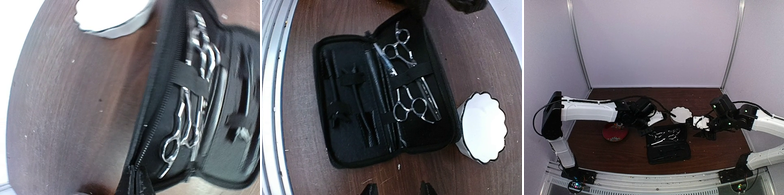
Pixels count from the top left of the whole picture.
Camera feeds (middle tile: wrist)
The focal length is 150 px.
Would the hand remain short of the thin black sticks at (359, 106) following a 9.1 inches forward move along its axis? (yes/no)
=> No
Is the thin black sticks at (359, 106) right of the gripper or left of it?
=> left
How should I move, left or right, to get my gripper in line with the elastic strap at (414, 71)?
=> right
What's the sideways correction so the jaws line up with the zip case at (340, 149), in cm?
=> left: 8.6
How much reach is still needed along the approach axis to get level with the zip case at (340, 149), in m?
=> 0.107
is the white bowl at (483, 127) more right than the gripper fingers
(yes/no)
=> Yes
